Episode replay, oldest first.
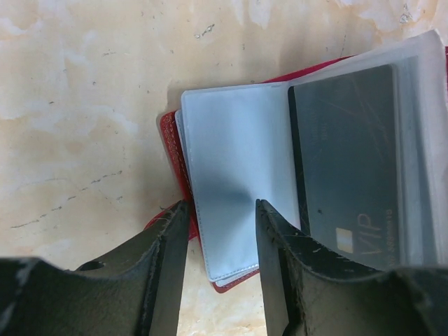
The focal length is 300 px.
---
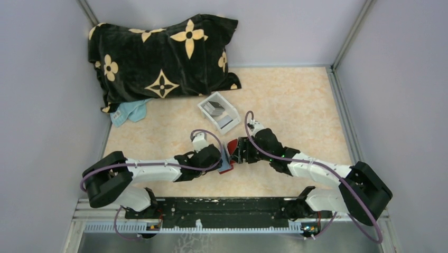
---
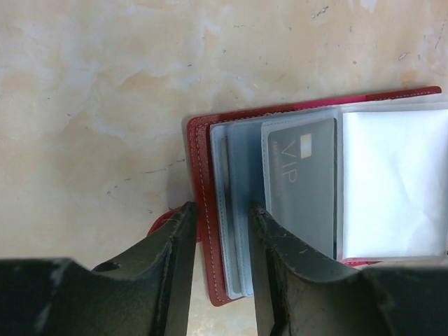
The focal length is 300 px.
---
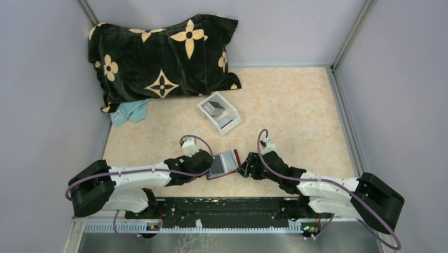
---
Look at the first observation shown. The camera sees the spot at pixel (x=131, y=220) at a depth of 5.7 in.
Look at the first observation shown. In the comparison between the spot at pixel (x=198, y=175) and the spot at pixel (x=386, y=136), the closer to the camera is the spot at pixel (x=386, y=136).
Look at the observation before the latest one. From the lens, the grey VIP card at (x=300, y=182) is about 6.3 in away.
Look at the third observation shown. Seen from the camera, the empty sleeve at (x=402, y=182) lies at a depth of 6.6 in.
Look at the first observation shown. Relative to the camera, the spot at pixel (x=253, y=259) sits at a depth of 6.7 in.
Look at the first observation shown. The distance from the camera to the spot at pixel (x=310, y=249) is 3.4 in.
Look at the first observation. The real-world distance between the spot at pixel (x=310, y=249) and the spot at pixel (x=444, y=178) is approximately 2.3 in.
